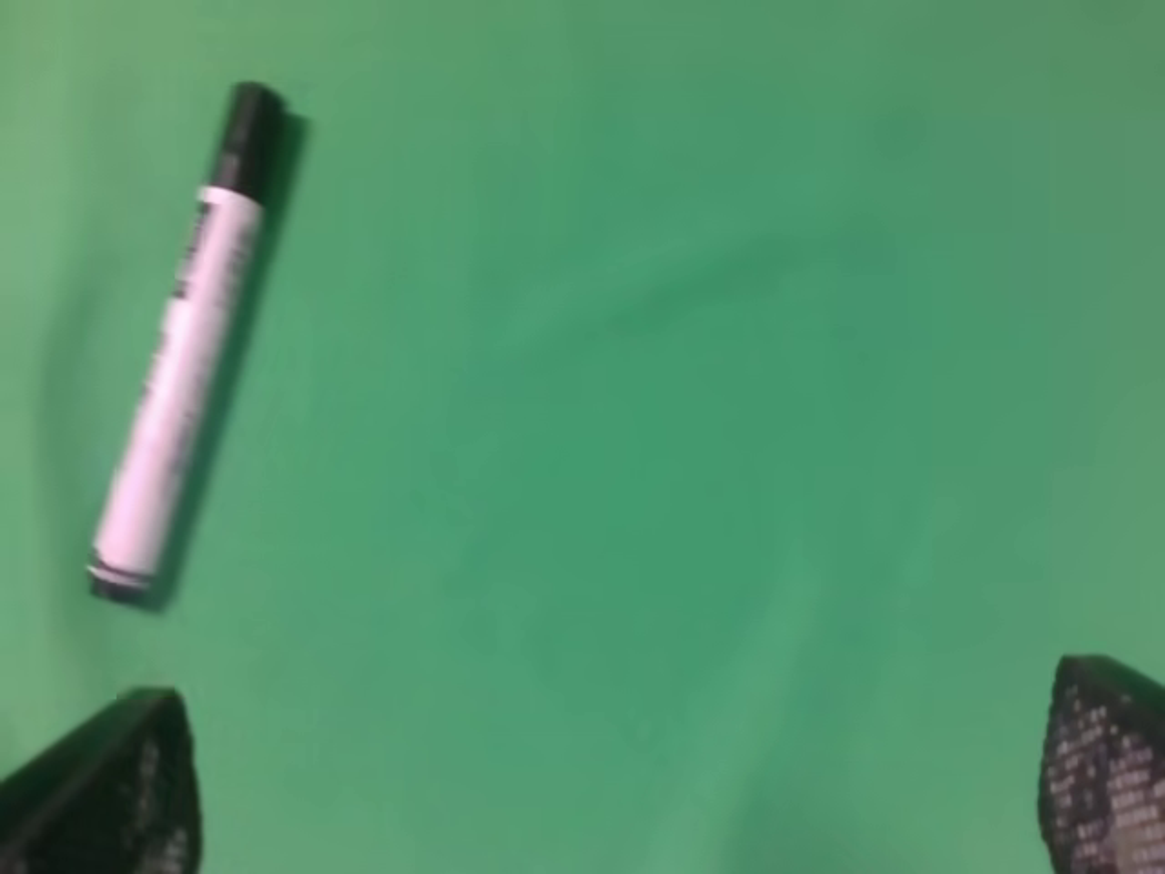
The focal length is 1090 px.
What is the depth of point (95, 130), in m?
0.321
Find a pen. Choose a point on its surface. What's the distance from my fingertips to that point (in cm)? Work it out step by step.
Where the fingertips would meet: pixel (621, 725), depth ≈ 12.0 cm
Pen: pixel (186, 346), depth ≈ 29.9 cm
Ahead = object depth - fingertip depth = 29.9 - 12.0 = 17.9 cm
Right of the fingertips ≈ -11.1 cm
Down from the fingertips ≈ -5.7 cm
Distance = √(ahead² + right² + down²) = √(17.9² + (-11.1)² + (-5.7)²) = 21.8 cm
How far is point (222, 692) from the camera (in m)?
0.300
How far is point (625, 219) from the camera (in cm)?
32.4
